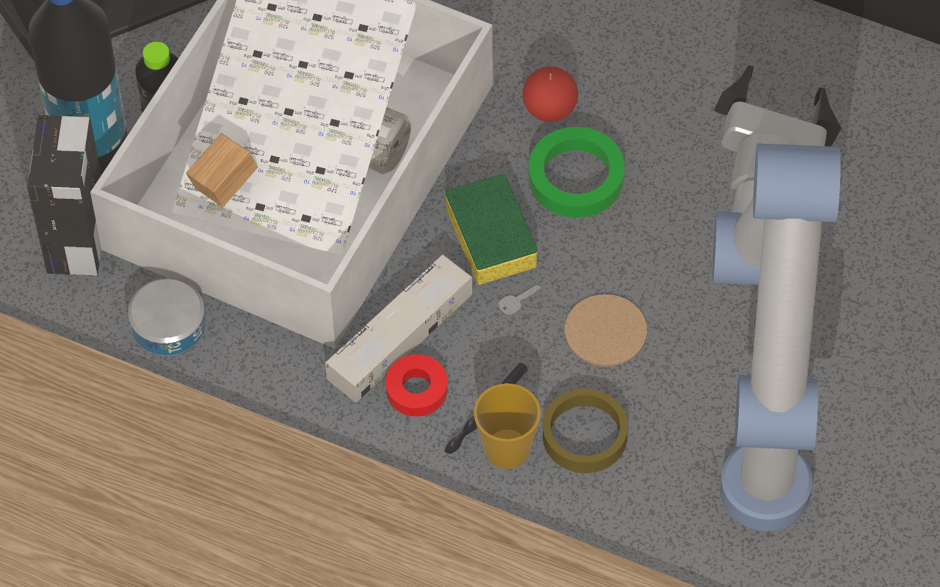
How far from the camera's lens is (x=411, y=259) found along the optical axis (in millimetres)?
3736

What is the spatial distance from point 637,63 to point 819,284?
1.200ft

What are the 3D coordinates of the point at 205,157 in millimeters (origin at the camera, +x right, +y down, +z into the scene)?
(-294, -152, 3663)

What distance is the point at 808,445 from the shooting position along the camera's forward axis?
3402 millimetres

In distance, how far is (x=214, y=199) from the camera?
12.034 ft

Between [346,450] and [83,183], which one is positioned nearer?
[83,183]

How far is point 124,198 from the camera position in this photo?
3728mm

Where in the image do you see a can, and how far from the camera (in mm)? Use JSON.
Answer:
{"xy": [167, 316], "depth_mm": 3658}

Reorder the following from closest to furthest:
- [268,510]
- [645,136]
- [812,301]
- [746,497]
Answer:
1. [812,301]
2. [746,497]
3. [645,136]
4. [268,510]

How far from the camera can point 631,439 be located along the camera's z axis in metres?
3.611

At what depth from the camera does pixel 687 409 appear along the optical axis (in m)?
3.629

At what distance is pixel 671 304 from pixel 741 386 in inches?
12.52

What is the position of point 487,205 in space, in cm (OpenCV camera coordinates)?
(2.0, -9.9, 372.7)

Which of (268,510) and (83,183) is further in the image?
(268,510)

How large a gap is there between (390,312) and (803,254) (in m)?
0.572

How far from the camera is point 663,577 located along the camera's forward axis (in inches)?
172.37

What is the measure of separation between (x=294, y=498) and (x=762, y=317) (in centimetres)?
126.2

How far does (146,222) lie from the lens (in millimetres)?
3641
